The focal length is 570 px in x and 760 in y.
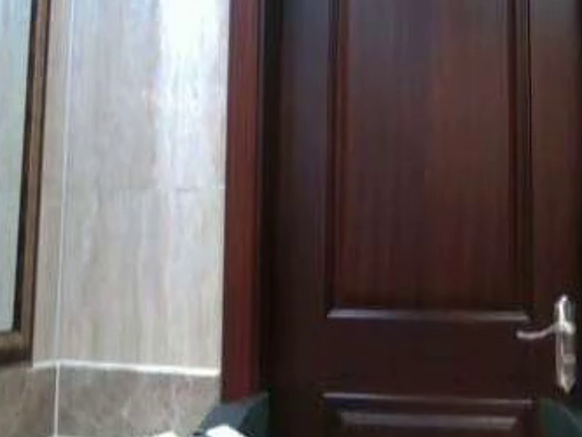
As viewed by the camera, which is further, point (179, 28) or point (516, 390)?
point (179, 28)

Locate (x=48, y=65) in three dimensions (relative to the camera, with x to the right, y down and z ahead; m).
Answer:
(-0.513, -0.246, 1.319)

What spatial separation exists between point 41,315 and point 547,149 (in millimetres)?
1111

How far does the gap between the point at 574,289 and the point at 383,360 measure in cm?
42.5

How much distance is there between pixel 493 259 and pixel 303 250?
1.391ft

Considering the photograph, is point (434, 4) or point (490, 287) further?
point (434, 4)

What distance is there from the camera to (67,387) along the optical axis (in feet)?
4.279

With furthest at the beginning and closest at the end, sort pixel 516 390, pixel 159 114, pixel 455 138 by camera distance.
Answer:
1. pixel 159 114
2. pixel 455 138
3. pixel 516 390

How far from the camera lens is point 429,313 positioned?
121.8 cm

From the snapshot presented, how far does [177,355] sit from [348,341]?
366 mm

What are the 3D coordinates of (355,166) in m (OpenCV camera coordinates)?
(0.150, -0.087, 1.292)

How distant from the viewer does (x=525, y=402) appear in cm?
114.5

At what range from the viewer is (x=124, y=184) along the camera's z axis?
4.374 feet

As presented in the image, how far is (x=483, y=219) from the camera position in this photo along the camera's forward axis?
47.41 inches

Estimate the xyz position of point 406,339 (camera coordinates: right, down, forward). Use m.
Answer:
(0.254, 0.200, 1.227)

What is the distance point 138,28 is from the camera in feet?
4.469

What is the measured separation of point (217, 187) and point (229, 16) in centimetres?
28.1

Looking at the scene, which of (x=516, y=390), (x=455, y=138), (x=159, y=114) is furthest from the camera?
(x=159, y=114)

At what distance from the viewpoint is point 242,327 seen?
121.2cm

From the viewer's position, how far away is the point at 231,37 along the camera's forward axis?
127.3 cm

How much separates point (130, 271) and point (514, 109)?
0.885 metres

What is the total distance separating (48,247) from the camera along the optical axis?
1.310 meters

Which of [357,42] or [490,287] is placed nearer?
[490,287]
